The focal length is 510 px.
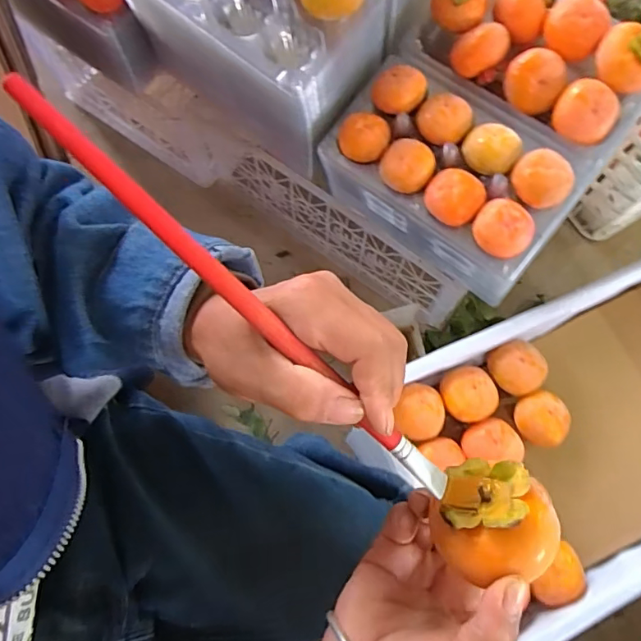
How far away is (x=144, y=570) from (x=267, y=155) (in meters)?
0.52

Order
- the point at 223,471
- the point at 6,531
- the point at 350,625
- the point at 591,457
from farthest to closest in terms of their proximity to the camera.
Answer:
the point at 591,457, the point at 223,471, the point at 350,625, the point at 6,531

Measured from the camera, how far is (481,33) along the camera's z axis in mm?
508

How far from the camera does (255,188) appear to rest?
786mm

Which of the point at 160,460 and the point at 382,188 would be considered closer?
the point at 160,460

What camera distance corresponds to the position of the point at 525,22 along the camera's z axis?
0.51 m

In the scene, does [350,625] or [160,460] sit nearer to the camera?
[350,625]

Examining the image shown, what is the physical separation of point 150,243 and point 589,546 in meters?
0.54

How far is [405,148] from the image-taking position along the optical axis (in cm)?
51.7

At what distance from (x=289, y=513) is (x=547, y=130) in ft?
1.46

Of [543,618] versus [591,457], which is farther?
[591,457]

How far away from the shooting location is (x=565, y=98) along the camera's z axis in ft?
1.64

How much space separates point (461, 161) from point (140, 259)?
36.2 cm

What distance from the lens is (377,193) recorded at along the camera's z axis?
556mm

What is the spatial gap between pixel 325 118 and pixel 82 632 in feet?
1.67

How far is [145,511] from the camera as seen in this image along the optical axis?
0.37 meters

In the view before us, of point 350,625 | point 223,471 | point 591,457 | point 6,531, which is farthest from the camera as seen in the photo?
point 591,457

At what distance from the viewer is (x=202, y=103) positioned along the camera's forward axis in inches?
27.71

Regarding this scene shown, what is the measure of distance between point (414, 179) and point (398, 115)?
75 millimetres

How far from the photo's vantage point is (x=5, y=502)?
19.2 centimetres

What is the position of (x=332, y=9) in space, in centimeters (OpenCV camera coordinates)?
(1.2, -29.1, 47.4)

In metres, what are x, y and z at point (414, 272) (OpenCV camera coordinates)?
(0.128, -0.065, 0.678)

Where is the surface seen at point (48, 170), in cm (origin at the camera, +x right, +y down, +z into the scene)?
(-17.0, -9.5, 33.3)
